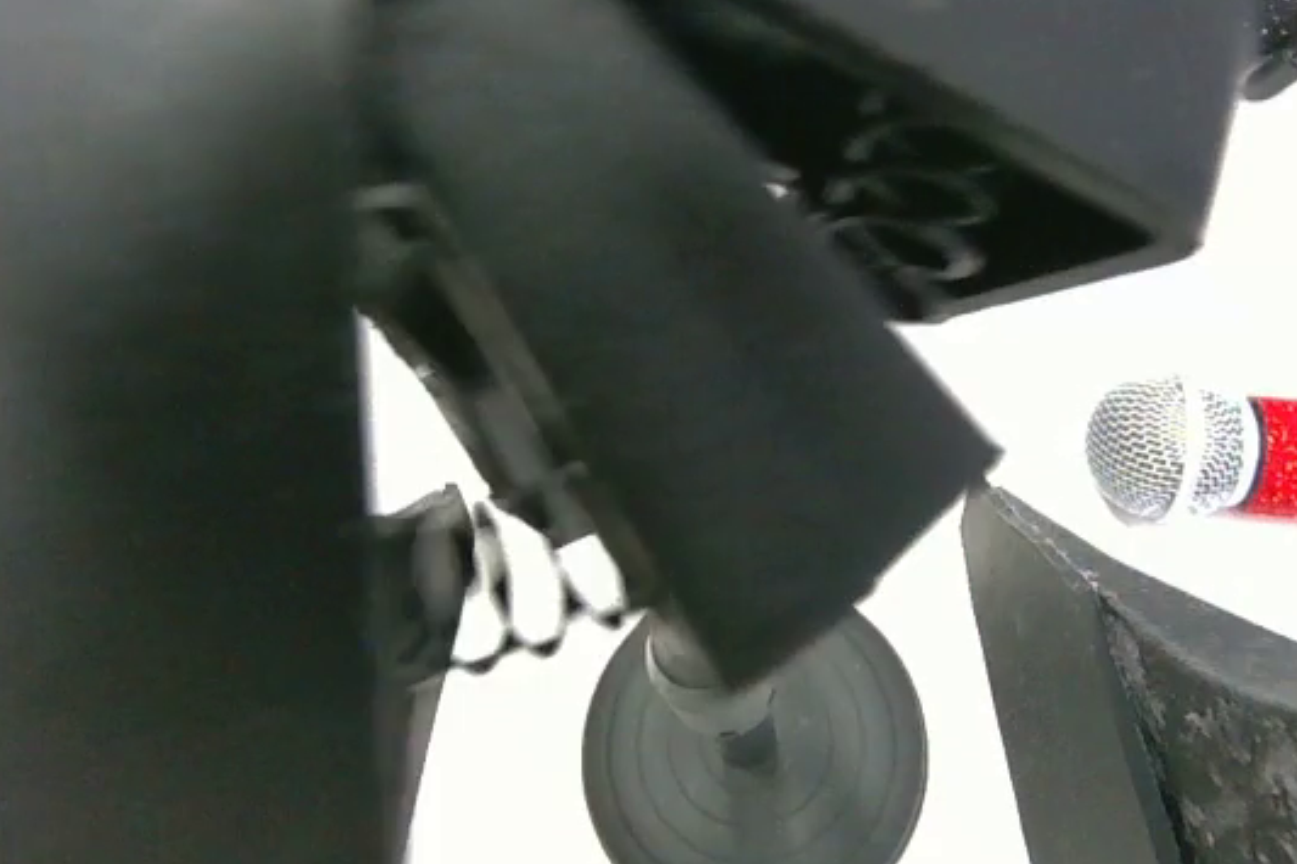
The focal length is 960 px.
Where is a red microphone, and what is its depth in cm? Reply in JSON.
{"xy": [1176, 449], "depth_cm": 29.5}
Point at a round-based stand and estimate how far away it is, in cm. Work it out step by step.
Location: (743, 850)
Endpoints: (585, 788), (925, 772)
Size in the image = √((925 - 585)² + (788 - 772)²) = 340 px
Physical size ≈ 10.8 cm
Distance from the camera = focal length × physical size / size in the image = 960 × 10.8 / 340 = 30.5 cm
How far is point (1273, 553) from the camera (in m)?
0.323
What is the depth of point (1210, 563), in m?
0.323
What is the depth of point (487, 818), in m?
0.303
